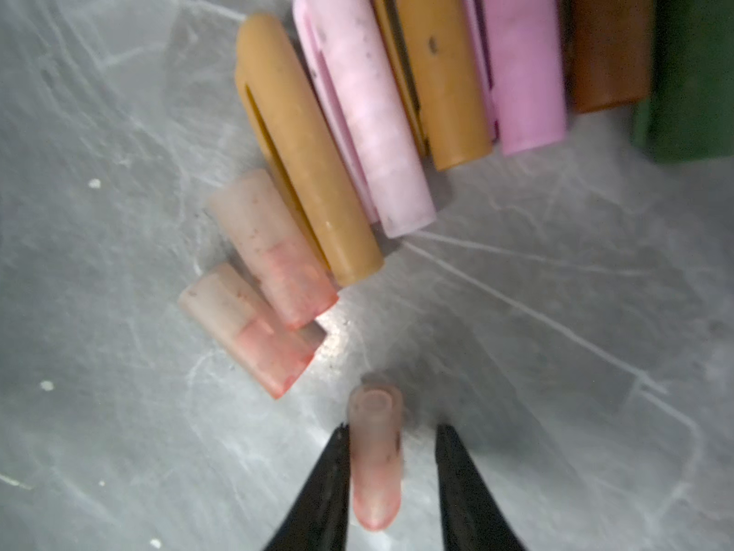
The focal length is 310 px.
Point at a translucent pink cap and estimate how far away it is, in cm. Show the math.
Position in the image: (247, 207)
Edges: (247, 266), (302, 233)
Span in the image = √((302 - 247)² + (266 - 233)²) = 64 px
Real span ≈ 1.5 cm
Depth = focal length · real span / span in the image = 310 · 1.5 / 64 = 7.3 cm
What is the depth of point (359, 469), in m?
0.09
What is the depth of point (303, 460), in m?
0.10
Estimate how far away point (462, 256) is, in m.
0.08
